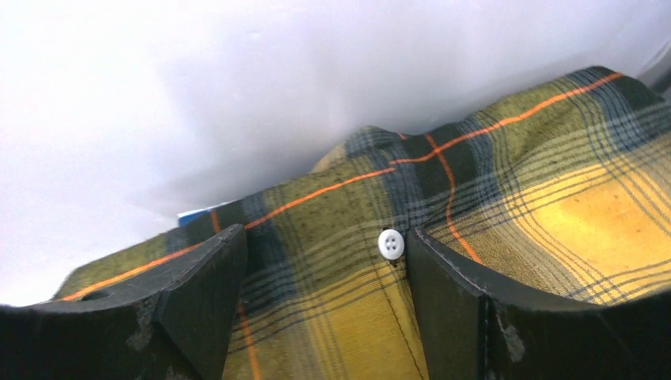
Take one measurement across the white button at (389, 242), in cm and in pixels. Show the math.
Actual size ~ 1.3 cm
Edges: (384, 230), (397, 257)
Apparent size = sqrt((397 - 384)**2 + (257 - 230)**2) = 30 px
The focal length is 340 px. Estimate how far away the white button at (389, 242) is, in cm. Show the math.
Depth = focal length * actual size / apparent size = 340 * 1.3 / 30 = 14.7 cm
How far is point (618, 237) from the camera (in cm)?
15.1
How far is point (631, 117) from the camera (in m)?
0.168
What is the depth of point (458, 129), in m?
0.174
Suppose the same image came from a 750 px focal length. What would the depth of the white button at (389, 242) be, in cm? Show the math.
Depth = focal length * actual size / apparent size = 750 * 1.3 / 30 = 32.5 cm
